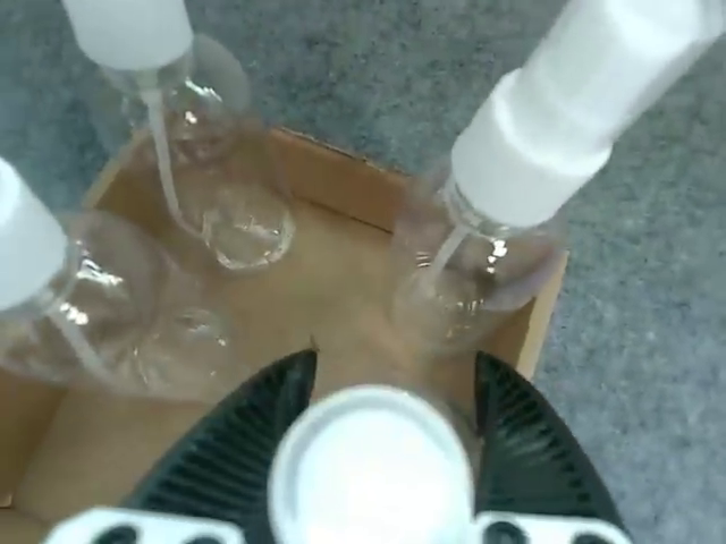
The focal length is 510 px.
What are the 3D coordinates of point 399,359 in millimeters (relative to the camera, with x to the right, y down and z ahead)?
(9, 33, 194)

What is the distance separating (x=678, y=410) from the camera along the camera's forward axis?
19.0cm

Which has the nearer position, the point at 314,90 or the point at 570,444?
the point at 570,444

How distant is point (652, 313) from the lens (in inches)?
7.94

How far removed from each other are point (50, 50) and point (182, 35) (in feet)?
0.596

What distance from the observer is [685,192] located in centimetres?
21.8

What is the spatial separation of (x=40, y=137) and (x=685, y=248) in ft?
0.913

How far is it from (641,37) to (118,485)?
0.654ft

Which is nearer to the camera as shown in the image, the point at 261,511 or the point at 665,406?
the point at 261,511

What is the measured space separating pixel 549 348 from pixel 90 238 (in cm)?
16.0

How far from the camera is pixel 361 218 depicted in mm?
207

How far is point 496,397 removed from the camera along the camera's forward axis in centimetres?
10.6

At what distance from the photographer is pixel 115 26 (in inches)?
3.83

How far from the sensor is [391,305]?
19.3cm

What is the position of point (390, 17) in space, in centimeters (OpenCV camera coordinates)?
(0.7, -12.2, 24.5)

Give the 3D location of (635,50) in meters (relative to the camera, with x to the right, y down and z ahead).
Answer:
(0.034, -0.029, 0.067)

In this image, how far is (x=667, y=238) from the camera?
0.694 ft

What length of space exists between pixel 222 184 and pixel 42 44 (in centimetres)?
16.3

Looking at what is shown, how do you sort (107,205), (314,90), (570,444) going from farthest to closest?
(314,90)
(107,205)
(570,444)

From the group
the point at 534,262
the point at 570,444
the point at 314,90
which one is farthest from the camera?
the point at 314,90

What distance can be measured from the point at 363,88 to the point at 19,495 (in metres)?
0.208

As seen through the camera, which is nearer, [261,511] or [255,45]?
[261,511]

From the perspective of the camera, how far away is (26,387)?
169 millimetres
